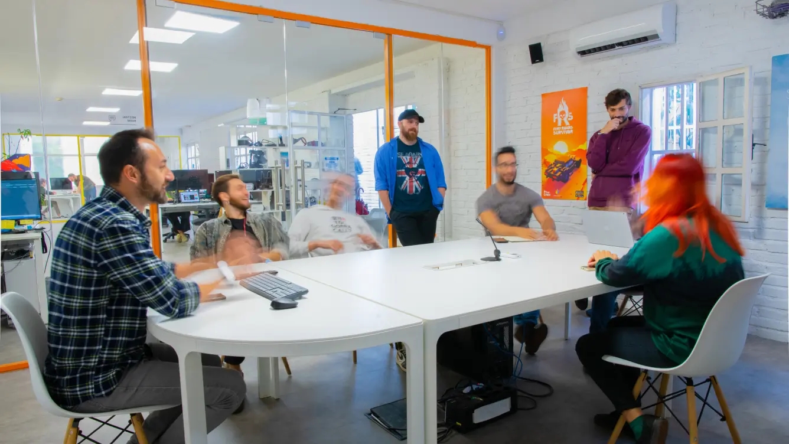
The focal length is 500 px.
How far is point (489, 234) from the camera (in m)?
2.521
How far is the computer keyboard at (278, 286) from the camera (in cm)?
186.1
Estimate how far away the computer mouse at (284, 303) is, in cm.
163.4
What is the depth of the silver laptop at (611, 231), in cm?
289.3
